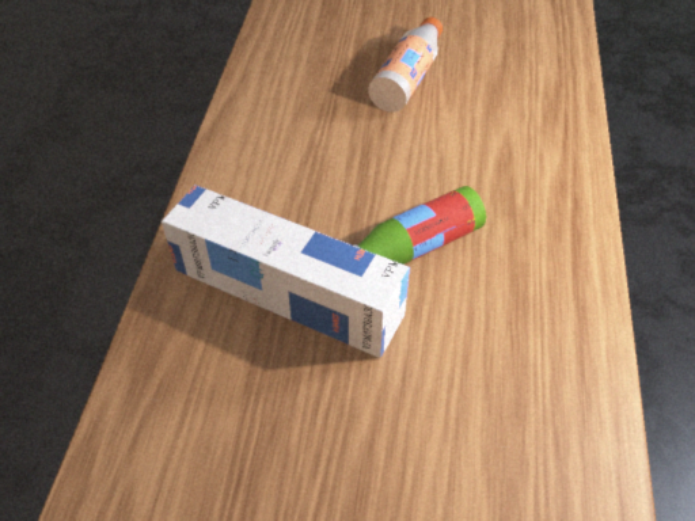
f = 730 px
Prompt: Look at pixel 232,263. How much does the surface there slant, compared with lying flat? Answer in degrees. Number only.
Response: 90

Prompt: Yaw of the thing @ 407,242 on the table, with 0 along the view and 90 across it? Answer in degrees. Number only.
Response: 59

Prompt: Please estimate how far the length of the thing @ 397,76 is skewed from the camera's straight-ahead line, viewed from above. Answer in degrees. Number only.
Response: 24

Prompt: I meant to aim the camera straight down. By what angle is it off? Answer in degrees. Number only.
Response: 39

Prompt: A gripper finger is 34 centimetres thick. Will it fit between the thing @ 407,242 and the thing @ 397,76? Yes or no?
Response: no

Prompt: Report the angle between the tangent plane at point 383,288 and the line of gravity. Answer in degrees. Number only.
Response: 90

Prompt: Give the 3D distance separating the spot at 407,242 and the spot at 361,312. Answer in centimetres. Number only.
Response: 11

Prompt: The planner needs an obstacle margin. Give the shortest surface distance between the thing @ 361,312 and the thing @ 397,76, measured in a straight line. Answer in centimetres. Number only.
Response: 28

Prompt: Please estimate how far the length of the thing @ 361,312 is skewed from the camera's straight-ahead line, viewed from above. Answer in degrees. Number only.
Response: 63

